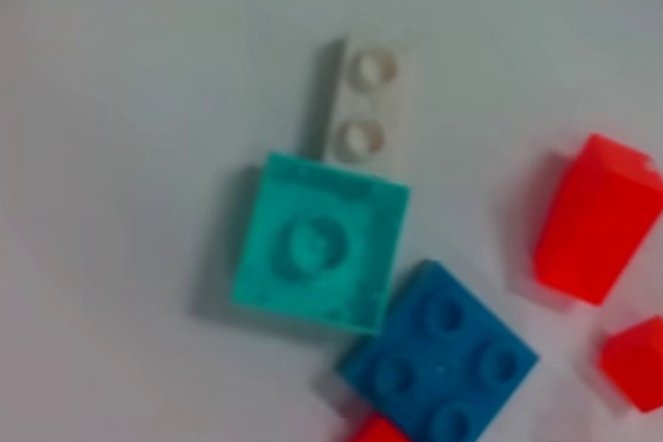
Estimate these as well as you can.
[request] Someone sharing the camera's viewpoint is told to glance toward the red sloped block at (612, 198). With 12 o'clock straight ahead, should they glance nearer 3 o'clock or 9 o'clock?
[reply] 3 o'clock
[request] To move the blue block at (442, 366) toward the middle of the image, do I slide it left or right?
[reply] left
[request] To bring the blue block at (442, 366) horizontally closer to the red sloped block at (612, 198), is moving it rightward in the image the wrong way?
[reply] no
[request] If the image were displayed upside down on a monitor, which of the white block at (364, 141) or the teal block at (325, 228) would a viewer see further up the screen?
[reply] the teal block
